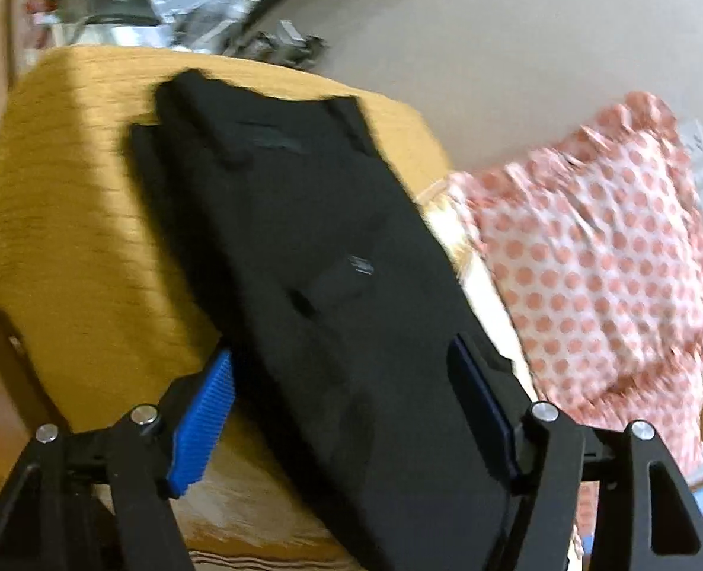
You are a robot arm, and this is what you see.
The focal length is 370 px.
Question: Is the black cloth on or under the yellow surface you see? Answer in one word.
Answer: On

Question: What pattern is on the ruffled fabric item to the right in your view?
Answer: It has pink polka dots on a pale background.

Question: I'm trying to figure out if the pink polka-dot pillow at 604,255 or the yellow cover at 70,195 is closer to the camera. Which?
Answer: The yellow cover is closer.

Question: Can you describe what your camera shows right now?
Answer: A black piece of fabric lies over a yellow textured surface, with a ruffled pink polka-dot pillow to the right and my gripper fingers at the bottom.

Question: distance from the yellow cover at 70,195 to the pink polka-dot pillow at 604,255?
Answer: I'd say 62.3 cm.

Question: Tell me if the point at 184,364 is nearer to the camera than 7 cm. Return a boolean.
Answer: False

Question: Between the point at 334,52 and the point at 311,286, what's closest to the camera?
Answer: The point at 311,286 is closest.

